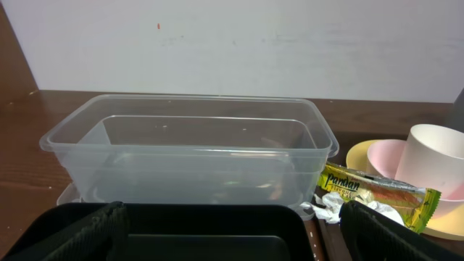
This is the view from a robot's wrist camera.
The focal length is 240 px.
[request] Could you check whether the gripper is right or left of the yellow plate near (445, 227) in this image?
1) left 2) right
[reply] 1) left
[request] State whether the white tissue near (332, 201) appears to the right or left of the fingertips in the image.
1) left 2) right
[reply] 2) right
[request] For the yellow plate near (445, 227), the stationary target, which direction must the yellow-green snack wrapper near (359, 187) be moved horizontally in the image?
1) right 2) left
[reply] 1) right
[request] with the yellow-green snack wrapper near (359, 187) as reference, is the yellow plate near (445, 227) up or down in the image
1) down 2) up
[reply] 1) down
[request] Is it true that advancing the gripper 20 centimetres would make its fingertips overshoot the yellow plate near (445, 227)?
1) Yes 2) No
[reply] 1) Yes
